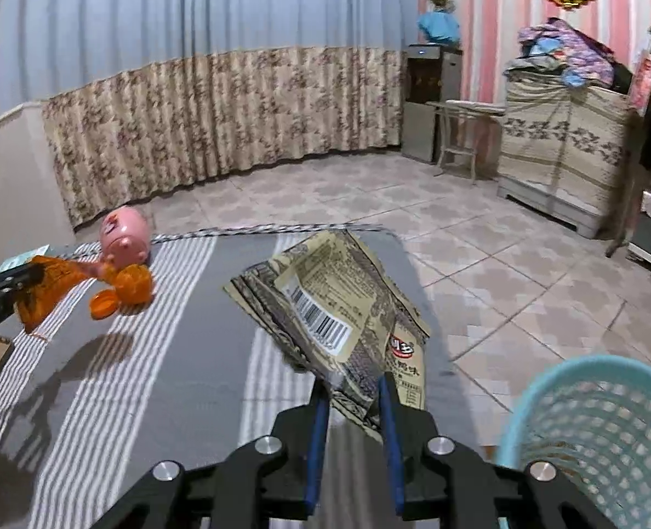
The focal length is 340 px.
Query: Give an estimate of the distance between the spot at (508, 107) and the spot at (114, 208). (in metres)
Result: 2.64
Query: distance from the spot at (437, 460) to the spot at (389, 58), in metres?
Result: 3.03
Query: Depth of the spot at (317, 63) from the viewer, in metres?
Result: 2.27
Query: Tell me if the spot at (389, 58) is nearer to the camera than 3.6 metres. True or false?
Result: true
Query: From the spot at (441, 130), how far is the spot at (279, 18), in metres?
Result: 1.51
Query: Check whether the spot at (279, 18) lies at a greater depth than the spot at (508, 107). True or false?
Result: true
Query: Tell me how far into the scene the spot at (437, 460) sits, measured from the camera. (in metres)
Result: 0.06
